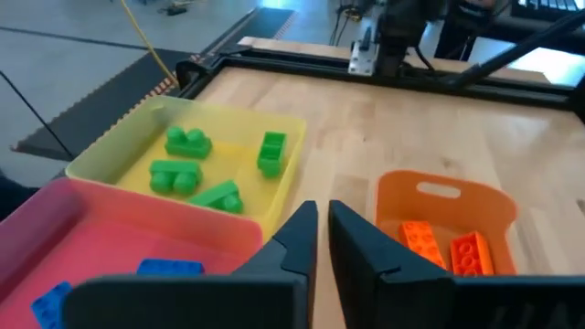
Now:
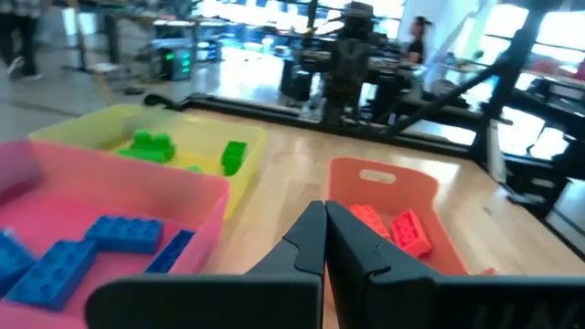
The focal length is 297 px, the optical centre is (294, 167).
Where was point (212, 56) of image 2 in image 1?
out of view
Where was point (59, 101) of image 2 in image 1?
[110, 32]
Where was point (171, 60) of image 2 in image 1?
out of view
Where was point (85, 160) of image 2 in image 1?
[119, 196]
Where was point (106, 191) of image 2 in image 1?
[146, 221]
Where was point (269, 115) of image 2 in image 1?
[312, 70]
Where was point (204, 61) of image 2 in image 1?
out of view
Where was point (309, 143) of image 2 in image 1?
[359, 110]
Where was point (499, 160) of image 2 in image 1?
out of view
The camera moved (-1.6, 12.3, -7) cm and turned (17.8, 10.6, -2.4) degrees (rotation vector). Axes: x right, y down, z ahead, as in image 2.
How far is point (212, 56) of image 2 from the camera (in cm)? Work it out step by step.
Match in image 1: out of view, so can't triangulate
Estimated depth ≈ 528.7 cm
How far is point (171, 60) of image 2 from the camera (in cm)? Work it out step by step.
Match in image 1: out of view, so can't triangulate
Estimated depth ≈ 462.8 cm
